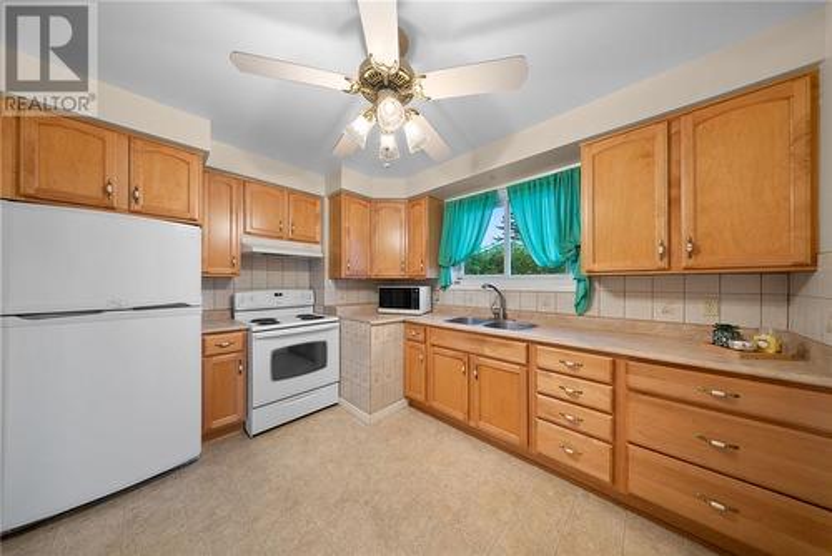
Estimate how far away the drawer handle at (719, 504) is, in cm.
121.6
